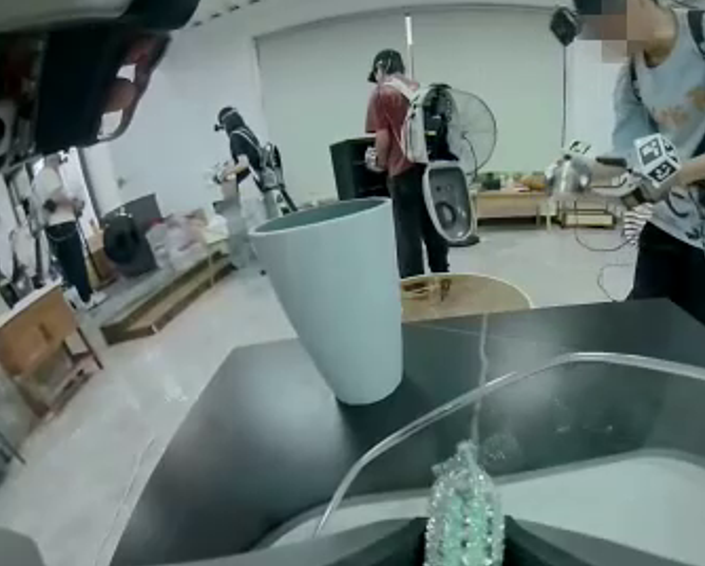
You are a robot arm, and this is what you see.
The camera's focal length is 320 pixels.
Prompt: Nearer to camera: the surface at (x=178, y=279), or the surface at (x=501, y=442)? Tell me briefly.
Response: Looks like the surface at (x=501, y=442).

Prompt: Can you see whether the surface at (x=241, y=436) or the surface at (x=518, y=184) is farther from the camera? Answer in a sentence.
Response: I think the surface at (x=518, y=184).

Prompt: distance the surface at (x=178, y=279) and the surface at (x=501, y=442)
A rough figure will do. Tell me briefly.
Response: Around 158 inches, point to point.

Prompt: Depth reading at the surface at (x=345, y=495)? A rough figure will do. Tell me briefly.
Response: Somewhere near 6 inches.

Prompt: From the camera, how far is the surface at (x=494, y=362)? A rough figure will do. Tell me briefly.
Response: Roughly 9 inches from the viewpoint.

